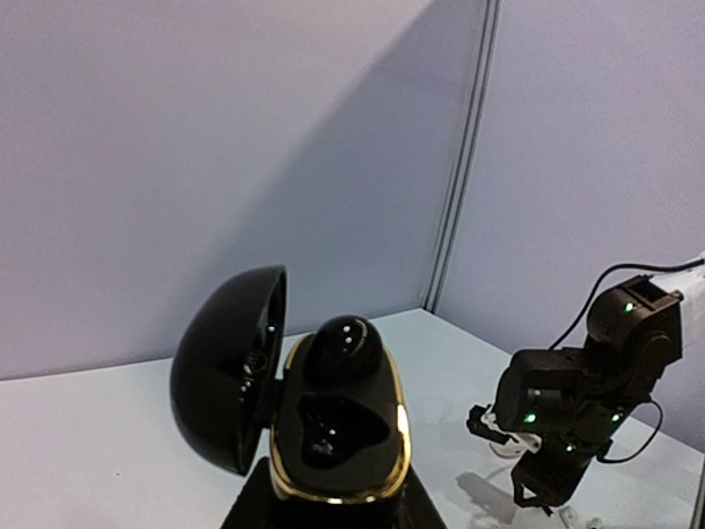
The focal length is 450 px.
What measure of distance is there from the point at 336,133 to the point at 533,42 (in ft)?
1.644

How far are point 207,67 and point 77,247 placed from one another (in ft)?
0.936

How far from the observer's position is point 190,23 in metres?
0.484

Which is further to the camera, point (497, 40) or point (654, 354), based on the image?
point (497, 40)

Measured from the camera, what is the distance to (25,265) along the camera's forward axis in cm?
44.2

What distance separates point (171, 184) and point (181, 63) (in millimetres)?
158

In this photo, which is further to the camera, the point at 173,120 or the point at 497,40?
the point at 497,40

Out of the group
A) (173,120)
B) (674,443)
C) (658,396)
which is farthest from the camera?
(658,396)

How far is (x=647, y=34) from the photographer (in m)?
0.648

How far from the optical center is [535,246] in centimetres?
88.1

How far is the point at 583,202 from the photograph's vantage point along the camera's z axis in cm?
79.8

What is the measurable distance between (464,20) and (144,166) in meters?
0.720

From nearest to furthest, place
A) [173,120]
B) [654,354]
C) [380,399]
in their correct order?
[380,399]
[654,354]
[173,120]

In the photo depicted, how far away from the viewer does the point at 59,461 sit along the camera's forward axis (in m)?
0.374

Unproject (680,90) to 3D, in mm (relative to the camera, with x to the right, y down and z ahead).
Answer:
(604, -306, 625)

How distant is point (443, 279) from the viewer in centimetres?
105.6

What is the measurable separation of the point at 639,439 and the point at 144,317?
0.811 meters

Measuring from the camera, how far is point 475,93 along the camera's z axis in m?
0.926

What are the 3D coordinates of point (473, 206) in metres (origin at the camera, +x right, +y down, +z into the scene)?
(0.274, -0.129, 0.982)

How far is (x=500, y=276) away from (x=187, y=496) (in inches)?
30.20

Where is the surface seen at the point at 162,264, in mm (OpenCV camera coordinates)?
(-260, 2, 578)

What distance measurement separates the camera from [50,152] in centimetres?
42.4

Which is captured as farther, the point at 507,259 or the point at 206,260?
the point at 507,259
